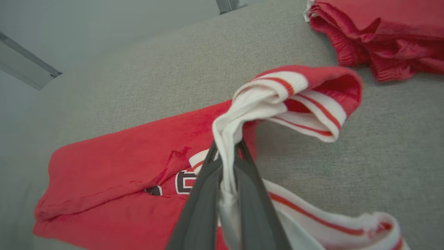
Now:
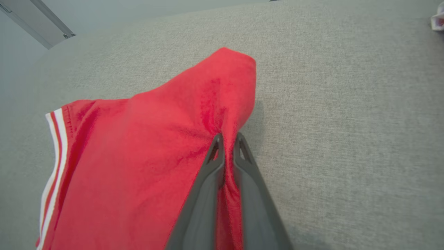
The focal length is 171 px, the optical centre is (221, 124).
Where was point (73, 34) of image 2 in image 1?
[59, 72]
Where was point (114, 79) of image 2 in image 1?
[94, 104]
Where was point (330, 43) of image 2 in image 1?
[235, 48]
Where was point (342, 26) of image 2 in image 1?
[245, 33]
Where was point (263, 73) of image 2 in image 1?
[192, 79]
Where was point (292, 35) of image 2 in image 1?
[213, 47]
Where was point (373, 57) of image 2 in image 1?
[261, 53]
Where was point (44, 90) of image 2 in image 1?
[43, 124]
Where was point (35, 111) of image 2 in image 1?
[39, 140]
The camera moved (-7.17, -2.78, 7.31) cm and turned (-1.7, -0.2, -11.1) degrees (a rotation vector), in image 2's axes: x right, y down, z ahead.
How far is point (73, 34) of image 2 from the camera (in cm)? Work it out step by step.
Match in image 1: (59, 72)
Lens distortion: too large to triangulate
Depth by eye ≈ 83.3 cm
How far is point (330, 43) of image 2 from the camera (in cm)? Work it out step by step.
Match in image 1: (235, 48)
Lens distortion: small
Corrected for the turn = (235, 48) rotated by (1.7, 0.2, 11.1) degrees = (251, 46)
Disparity in x = 251 − 330 = -79 px
Pixels from centre = 251 − 221 = 30 px
Depth = (focal length × move right − pixels from centre × move ahead) ÷ disparity = (171 × (-7.17) − 30 × 7.31) ÷ (-79) = (-1226.07 − 219.3) ÷ (-79) = -1445.37 ÷ (-79) = 18.3 cm
